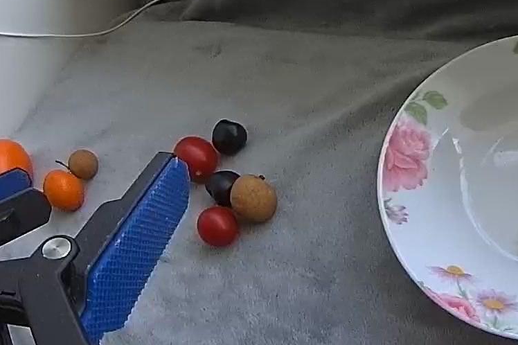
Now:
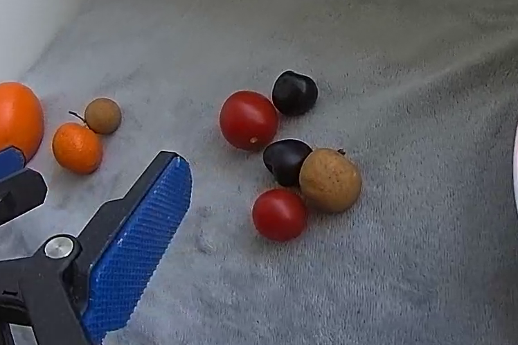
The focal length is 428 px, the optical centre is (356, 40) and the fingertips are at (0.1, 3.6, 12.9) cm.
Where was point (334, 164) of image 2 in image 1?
[253, 184]
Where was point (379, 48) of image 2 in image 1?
[294, 98]
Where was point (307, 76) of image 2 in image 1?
[237, 123]
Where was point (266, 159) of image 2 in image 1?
[208, 186]
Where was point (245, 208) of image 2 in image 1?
[193, 224]
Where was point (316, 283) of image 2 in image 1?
[246, 277]
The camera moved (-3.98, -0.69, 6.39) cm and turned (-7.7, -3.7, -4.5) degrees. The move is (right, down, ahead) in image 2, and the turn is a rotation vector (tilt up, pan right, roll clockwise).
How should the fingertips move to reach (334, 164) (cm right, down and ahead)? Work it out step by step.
Match in image 1: (253, 184)
Lens distortion: too large to triangulate
Estimated depth ~ 18.2 cm
Right of the camera = (x - centre x) * depth / focal length = (334 - 356) * 18.2 / 428 = -0.9 cm
Down from the camera = (y - centre y) * depth / focal length = (164 - 40) * 18.2 / 428 = 5.3 cm
Offset = (right, down, depth) - fingertips = (-0.9, 5.3, 18.2) - (0.1, 3.6, 12.9) = (-1.0, 1.7, 5.3) cm
Between the fingers? no
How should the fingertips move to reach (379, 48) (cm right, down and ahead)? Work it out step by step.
Match in image 1: (294, 98)
Lens distortion: small
With the camera's turn undone = (294, 98) rotated by (7.7, 3.7, 4.5) degrees = (320, 36)
Parallax in x = 320 - 379 = -59 px
Pixels from centre = 320 - 356 = -36 px
Depth = (focal length * move right - pixels from centre * move ahead) / parallax = (428 * (-3.98) - (-36) * 6.39) / (-59) = (-1703.44 - (-230.04)) / (-59) = -1473.4 / (-59) = 25.0 cm
Right of the camera = (x - centre x) * depth / focal length = (379 - 356) * 25.0 / 428 = 1.3 cm
Down from the camera = (y - centre y) * depth / focal length = (48 - 40) * 25.0 / 428 = 0.5 cm
Offset = (right, down, depth) - fingertips = (1.3, 0.5, 25.0) - (0.1, 3.6, 12.9) = (1.2, -3.1, 12.1) cm
Between the fingers? no
